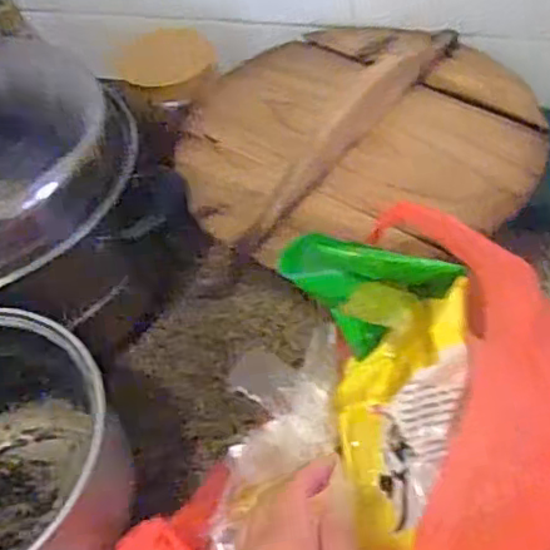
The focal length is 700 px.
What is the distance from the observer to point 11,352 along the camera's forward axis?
2.255 feet

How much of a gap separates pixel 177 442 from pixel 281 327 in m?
0.153

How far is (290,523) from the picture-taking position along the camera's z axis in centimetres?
35.3

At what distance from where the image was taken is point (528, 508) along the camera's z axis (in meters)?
0.414

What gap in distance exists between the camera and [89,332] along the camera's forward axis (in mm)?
681

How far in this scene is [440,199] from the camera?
597mm

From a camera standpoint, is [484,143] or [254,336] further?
[254,336]

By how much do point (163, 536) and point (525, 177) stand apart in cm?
40.7

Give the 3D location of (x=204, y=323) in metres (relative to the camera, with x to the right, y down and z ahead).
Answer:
(-0.071, 0.052, 0.741)

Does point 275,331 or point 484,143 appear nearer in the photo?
point 484,143

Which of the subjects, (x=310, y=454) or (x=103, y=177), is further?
(x=103, y=177)

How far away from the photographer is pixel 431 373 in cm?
45.4

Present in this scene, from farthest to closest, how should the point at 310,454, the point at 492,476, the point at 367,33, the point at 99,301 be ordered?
the point at 367,33 > the point at 99,301 > the point at 310,454 > the point at 492,476

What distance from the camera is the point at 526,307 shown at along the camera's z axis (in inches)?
18.50

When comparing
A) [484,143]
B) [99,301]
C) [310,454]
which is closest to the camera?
[310,454]

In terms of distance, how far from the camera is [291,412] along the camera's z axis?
1.651ft

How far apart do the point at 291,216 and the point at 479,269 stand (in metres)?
0.199

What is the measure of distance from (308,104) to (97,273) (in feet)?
0.848

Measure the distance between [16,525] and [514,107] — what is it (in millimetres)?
590

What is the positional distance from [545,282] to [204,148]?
0.365 metres

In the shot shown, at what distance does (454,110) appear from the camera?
64.5 centimetres

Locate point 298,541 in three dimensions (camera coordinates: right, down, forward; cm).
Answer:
(1.2, 13.5, 34.3)

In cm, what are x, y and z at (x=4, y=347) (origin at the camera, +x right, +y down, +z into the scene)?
(-24.7, 6.9, 68.2)
